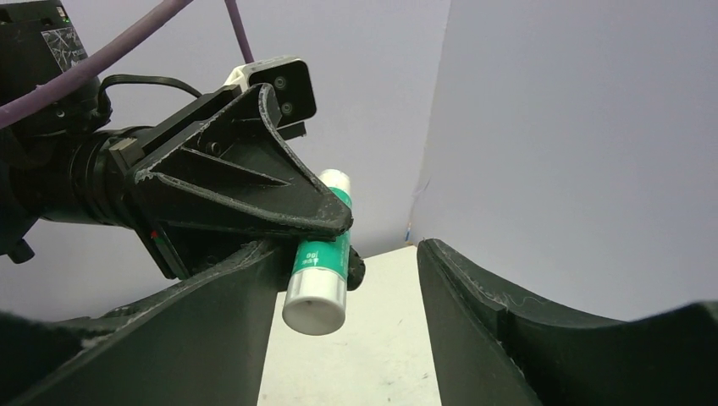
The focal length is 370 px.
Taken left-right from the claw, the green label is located 0.4 inches left.
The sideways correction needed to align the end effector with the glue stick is 0.4 inches left.
